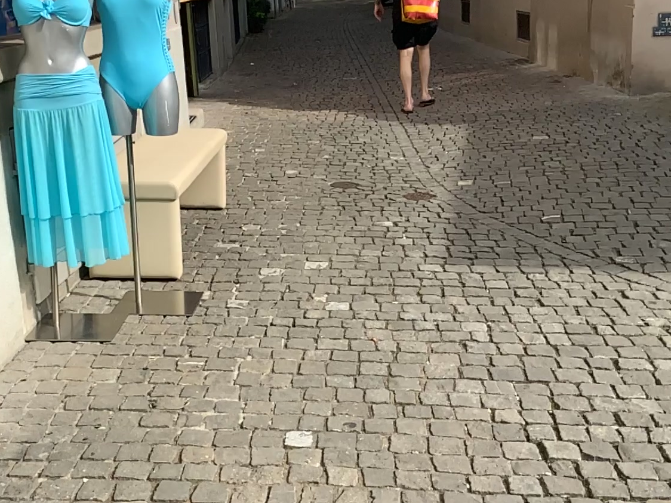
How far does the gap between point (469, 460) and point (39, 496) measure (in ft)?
4.02

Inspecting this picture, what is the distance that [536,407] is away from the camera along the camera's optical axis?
3162 millimetres

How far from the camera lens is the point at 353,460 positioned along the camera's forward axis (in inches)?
110

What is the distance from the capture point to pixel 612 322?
3915 millimetres

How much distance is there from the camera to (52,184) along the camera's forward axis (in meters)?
3.56

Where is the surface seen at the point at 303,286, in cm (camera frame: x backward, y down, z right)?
(-431, 16, -14)

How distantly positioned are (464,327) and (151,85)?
158 cm

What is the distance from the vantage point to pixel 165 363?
11.4ft

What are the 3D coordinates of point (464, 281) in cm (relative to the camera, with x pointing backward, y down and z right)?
(-437, 14, 58)

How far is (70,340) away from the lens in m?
3.65

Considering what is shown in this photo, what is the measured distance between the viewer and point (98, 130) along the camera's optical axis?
3.52m

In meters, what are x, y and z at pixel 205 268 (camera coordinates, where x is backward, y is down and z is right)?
(-4.57, 0.08, -0.63)

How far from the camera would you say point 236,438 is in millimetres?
2918

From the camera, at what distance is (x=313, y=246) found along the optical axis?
4.88 meters
